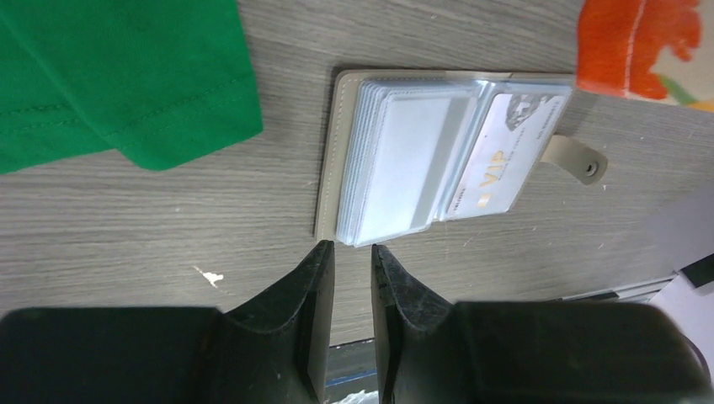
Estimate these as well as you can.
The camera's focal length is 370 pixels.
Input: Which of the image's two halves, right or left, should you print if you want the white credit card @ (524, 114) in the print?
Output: Right.
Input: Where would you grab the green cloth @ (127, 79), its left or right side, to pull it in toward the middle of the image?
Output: Right.
